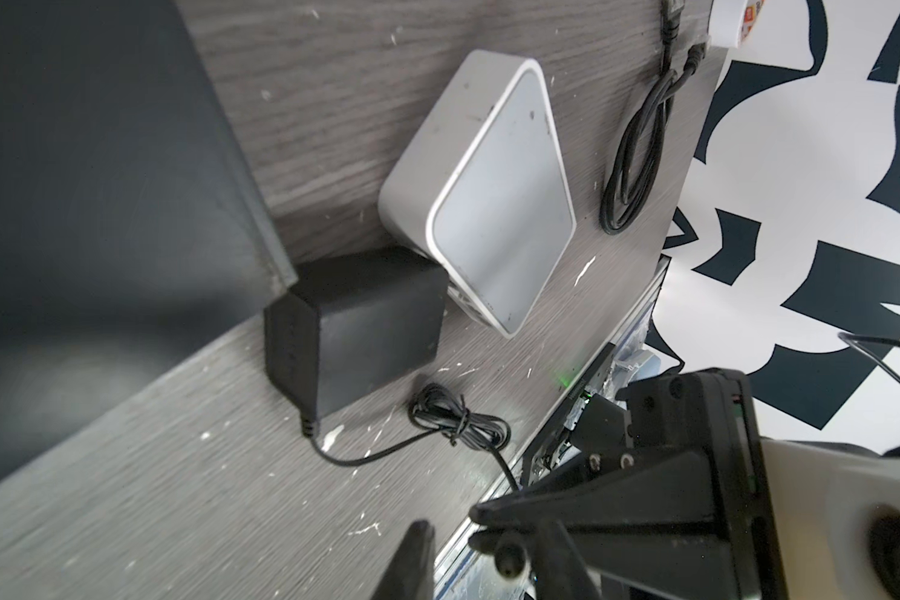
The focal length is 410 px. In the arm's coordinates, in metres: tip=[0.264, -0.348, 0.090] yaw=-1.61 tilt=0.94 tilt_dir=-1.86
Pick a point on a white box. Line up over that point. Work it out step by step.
White box: pixel (473, 195)
Spot straight below the gripper: (285, 390)
Offset right in the image ≈ 0.067 m
Offset up in the image ≈ 0.046 m
Image right, in the arm's axes = (cos(yaw), sin(yaw)) = (cos(-1.61), sin(-1.61)) = (-0.039, -0.999)
Image up, in the arm's axes = (-sin(yaw), cos(yaw)) = (0.999, -0.039)
Move = offset right · image right + offset up · image up = 0.067 · (-0.039, -0.999) + 0.046 · (0.999, -0.039) = (0.043, -0.069) m
New position = tip + move = (0.264, -0.348) + (0.043, -0.069) = (0.307, -0.417) m
Distance to move = √(0.043² + (-0.069)²) = 0.081 m
Lined up before the move (within 0.02 m)? 0.081 ≥ 0.02, so no
